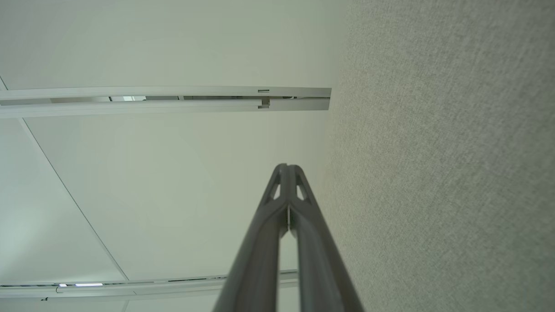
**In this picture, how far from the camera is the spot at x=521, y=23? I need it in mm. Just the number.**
108

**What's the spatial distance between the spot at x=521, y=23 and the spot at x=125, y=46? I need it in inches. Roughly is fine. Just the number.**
22

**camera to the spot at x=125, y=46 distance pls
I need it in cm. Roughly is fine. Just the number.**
42

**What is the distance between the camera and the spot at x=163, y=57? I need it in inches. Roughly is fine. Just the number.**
17

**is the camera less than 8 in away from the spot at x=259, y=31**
No.

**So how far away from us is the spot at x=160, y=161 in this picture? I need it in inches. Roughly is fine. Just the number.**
22

